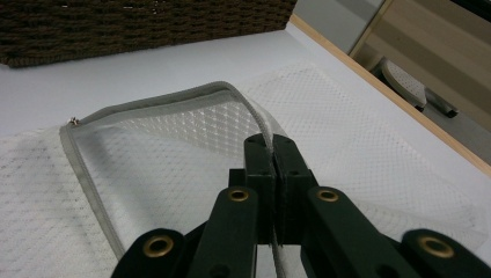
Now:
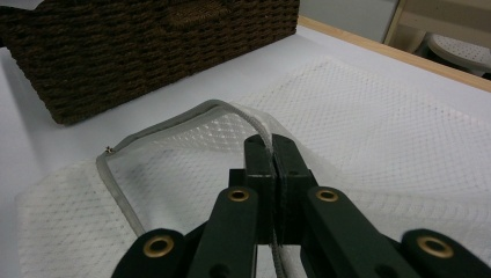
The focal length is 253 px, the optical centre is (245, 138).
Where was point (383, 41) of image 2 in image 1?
[349, 54]
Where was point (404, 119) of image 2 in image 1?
[368, 143]
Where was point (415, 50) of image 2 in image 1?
[371, 69]
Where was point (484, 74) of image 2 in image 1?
[416, 106]
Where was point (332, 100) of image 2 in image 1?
[311, 109]
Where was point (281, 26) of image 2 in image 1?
[275, 18]
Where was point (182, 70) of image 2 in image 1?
[166, 37]
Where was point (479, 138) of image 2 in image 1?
[420, 172]
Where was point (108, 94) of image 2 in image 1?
[75, 43]
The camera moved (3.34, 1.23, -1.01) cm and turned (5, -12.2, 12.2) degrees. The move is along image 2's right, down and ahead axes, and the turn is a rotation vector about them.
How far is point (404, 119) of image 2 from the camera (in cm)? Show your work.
Same point in image 1: (368, 143)
Lens distortion: small
Without the rotation = (368, 143) rotated by (-5, 12.2, -12.2) degrees = (444, 131)
Shift in x = 444 - 404 = 40 px
Pixels from centre = 444 - 245 = 199 px
Depth = (focal length * move right - pixels from centre * move ahead) / shift = (253 * 3.34 - 199 * (-1.01)) / 40 = (845.02 - (-200.99)) / 40 = 1046.01 / 40 = 26.2 cm
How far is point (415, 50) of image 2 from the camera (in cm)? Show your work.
Same point in image 1: (371, 69)
Lens distortion: small
Without the rotation = (371, 69) rotated by (-5, 12.2, -12.2) degrees = (424, 51)
Shift in x = 424 - 415 = 9 px, too small to triangulate
Depth by eye ~ 155.2 cm
